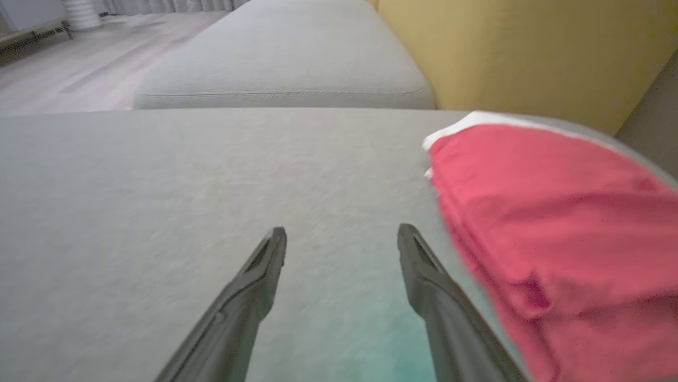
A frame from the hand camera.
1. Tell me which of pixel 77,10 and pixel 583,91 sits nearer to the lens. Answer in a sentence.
It looks like pixel 583,91 is nearer.
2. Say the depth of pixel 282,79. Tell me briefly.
485 mm from the camera.
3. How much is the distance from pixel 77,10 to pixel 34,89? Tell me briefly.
Looks like 1503 mm.
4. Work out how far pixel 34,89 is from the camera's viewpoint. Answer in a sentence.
The camera is 1421 mm from pixel 34,89.
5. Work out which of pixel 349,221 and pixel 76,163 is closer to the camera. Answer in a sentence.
Pixel 349,221 is closest.
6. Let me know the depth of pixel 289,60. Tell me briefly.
Estimated at 522 mm.
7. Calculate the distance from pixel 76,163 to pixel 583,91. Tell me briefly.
638 mm
